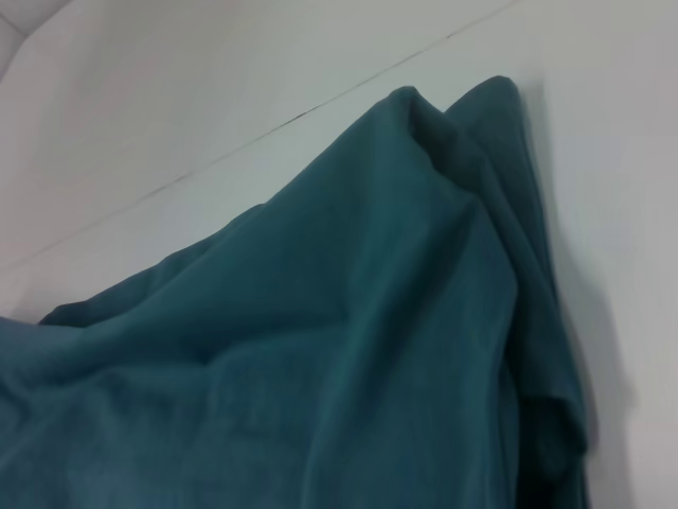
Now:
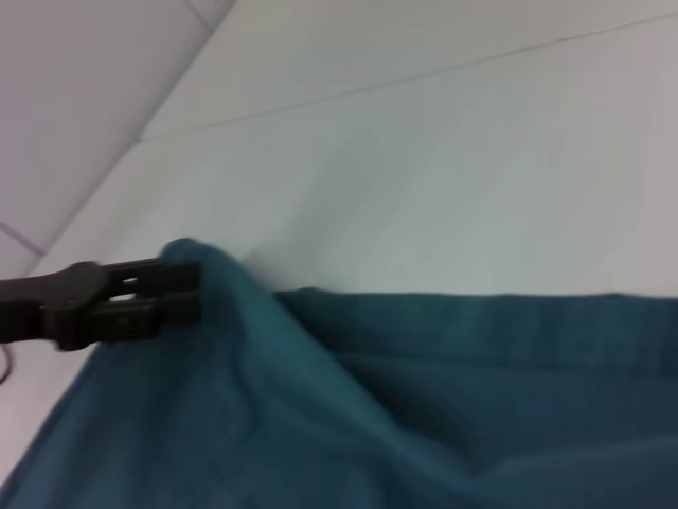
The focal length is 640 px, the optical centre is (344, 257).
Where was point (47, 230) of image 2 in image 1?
out of view
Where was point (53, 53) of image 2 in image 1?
out of view
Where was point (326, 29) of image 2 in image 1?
[21, 194]
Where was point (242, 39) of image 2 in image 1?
out of view
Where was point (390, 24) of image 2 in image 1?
[70, 182]
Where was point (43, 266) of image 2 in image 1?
out of view
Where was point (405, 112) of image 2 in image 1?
[82, 259]
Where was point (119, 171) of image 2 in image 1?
out of view
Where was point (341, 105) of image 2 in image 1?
[34, 264]
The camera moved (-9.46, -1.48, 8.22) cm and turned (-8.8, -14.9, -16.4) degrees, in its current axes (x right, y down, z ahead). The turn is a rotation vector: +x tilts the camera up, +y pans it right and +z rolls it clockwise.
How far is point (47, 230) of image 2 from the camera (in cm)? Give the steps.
In image 1: out of view, so can't triangulate
Depth ≈ 78.5 cm
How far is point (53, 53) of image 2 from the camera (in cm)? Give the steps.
In image 1: out of view, so can't triangulate
Depth ≈ 77.4 cm
